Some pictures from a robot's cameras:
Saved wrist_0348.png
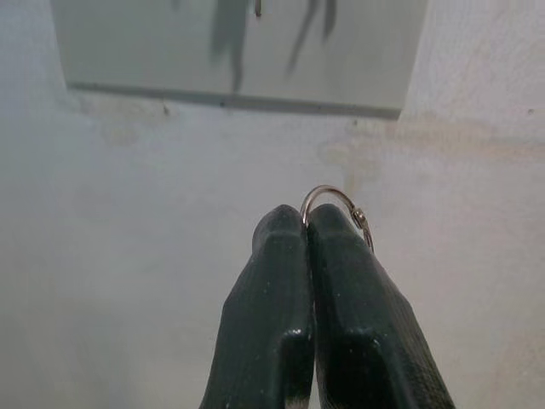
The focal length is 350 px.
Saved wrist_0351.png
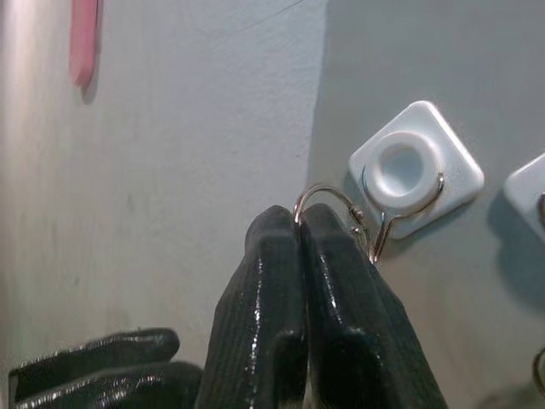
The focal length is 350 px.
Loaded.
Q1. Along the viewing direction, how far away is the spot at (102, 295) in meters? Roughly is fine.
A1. 0.40 m.

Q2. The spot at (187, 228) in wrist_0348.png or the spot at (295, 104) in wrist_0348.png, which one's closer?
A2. The spot at (295, 104) in wrist_0348.png.

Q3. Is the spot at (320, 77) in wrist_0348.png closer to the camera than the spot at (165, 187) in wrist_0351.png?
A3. Yes.

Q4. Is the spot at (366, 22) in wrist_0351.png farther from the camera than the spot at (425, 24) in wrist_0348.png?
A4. No.

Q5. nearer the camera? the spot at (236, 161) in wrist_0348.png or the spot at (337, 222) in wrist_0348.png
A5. The spot at (337, 222) in wrist_0348.png.

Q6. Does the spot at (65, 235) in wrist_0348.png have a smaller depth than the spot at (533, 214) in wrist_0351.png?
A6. No.

